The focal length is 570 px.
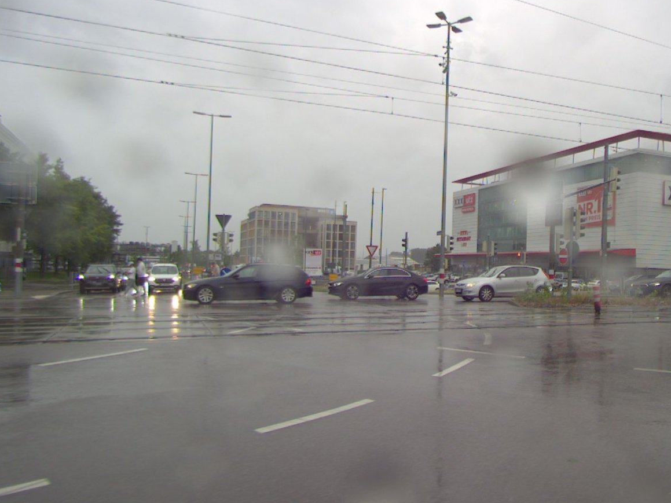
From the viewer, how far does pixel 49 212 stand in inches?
2022

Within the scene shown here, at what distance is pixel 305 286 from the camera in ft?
68.2

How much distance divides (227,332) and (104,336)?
1816cm

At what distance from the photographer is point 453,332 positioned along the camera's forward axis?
10.5 meters

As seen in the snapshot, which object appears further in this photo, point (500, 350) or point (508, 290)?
point (508, 290)

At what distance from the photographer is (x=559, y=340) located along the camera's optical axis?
20.6 meters

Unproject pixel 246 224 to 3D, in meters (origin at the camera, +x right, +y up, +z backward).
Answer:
(-4.18, 1.28, -28.40)

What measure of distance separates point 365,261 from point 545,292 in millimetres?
17049

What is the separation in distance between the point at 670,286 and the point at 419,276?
11487 mm

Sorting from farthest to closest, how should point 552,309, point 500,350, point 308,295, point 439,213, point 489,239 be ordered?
point 489,239 > point 439,213 > point 308,295 > point 552,309 > point 500,350

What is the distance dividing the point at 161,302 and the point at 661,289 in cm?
2613

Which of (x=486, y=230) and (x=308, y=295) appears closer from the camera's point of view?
(x=308, y=295)

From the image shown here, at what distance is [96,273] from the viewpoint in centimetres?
3379

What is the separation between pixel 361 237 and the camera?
37171 mm

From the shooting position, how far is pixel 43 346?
353 inches

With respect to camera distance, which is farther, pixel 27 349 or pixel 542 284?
pixel 542 284

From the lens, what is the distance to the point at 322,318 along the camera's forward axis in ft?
68.8

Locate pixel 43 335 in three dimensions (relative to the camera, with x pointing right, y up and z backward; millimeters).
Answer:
(-4812, -1348, -10268)

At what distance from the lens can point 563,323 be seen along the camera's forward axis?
67.5ft

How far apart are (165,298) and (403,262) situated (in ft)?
44.9

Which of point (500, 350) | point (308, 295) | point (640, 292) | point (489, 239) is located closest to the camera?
point (500, 350)

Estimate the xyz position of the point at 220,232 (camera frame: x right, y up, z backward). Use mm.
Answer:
(-5951, 953, -31171)

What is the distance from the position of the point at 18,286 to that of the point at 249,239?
9.75m
